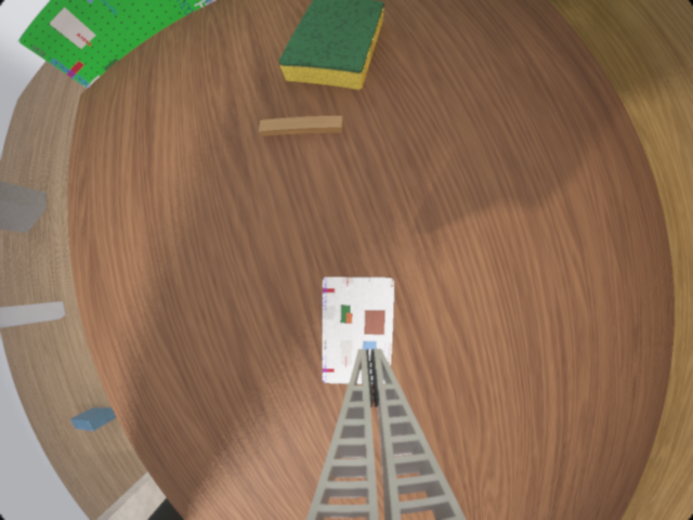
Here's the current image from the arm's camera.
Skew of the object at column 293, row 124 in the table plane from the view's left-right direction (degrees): 1 degree
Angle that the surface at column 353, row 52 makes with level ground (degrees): 0 degrees
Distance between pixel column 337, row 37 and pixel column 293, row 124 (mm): 94mm
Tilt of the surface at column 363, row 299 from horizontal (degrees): 0 degrees
